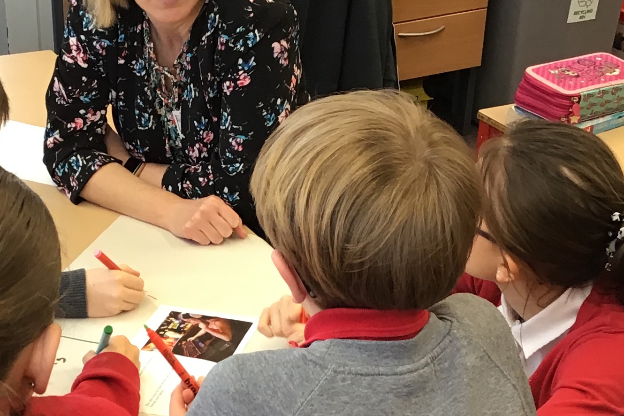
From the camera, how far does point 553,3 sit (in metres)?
3.28

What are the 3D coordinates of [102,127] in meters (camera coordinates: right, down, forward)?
(-0.39, -0.15, 1.74)

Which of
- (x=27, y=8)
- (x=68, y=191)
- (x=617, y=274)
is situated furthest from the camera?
(x=27, y=8)

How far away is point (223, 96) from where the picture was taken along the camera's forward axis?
5.45ft

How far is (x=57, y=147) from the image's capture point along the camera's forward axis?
5.44 feet

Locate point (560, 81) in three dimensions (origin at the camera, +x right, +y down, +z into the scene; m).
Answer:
(0.51, -0.26, 2.02)

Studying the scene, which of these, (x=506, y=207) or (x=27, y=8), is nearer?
(x=506, y=207)

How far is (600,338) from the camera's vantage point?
1274 millimetres

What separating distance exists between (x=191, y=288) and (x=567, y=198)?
53cm

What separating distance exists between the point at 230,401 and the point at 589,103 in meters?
1.35

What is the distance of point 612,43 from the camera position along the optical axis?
3.46 meters

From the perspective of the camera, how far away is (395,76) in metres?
2.57

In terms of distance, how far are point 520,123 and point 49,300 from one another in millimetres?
803

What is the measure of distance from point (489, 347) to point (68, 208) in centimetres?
89

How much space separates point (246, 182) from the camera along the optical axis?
1622 mm

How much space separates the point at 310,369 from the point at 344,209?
144 mm

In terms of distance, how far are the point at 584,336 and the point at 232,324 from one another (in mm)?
458

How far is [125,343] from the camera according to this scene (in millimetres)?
1196

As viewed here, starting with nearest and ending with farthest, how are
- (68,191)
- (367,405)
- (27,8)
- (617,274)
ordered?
(367,405), (617,274), (68,191), (27,8)

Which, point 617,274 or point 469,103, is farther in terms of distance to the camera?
point 469,103

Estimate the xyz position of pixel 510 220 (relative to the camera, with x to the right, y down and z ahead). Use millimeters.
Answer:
(263, 16, 1311)

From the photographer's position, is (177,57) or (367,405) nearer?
(367,405)

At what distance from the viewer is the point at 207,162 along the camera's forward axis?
1.73 m
